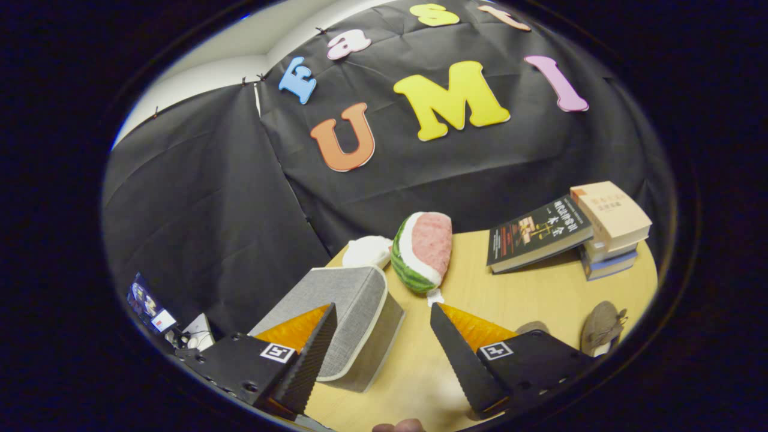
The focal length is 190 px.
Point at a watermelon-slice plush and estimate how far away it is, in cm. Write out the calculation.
Location: (422, 242)
Endpoints: (392, 248), (449, 255)
Apparent size = √((449 - 392)² + (255 - 248)²) = 57 px
Physical size ≈ 14.3 cm
Distance = focal length × physical size / apparent size = 190 × 14.3 / 57 = 47.7 cm
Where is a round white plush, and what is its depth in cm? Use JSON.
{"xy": [366, 252], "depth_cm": 57.6}
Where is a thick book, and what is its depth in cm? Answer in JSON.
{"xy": [550, 230], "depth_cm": 33.2}
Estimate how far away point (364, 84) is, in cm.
61.5
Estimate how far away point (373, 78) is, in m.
0.585
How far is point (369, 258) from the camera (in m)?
0.564
